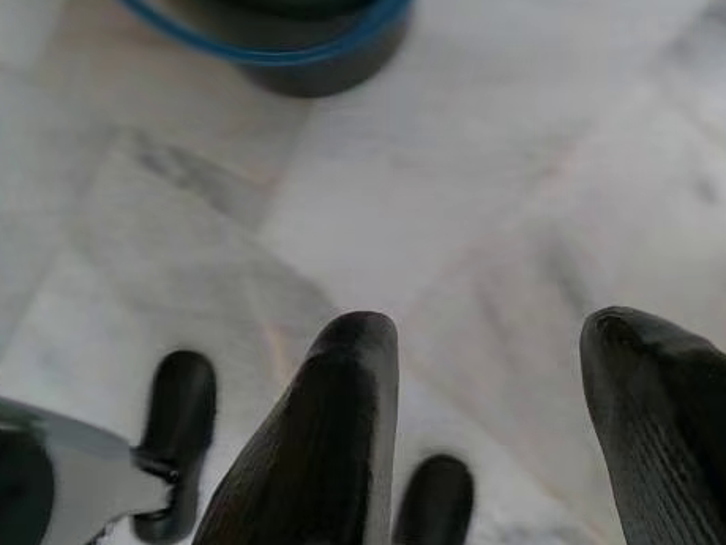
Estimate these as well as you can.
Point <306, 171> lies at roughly 67.9 cm from the camera.
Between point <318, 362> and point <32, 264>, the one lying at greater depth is point <32, 264>.
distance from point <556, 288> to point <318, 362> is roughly 60.0 cm
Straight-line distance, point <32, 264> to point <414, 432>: 45.5 cm.
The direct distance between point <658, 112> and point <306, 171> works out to 36.5 cm.
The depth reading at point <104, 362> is 70.9 cm.
